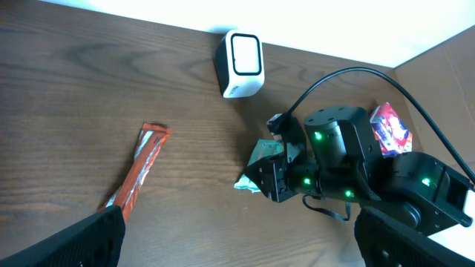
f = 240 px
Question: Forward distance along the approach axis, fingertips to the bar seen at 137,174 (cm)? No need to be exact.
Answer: 23 cm

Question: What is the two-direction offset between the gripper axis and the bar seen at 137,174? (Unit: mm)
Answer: left 154 mm and down 144 mm

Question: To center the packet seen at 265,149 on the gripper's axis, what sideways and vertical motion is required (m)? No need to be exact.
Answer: right 0.05 m and down 0.17 m

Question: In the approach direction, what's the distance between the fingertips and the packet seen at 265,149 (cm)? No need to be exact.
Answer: 35 cm

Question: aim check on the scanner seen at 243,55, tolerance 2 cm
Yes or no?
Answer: yes

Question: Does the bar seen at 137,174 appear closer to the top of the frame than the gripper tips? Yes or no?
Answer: yes

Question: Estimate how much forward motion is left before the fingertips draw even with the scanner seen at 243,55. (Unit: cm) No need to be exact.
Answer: 44 cm

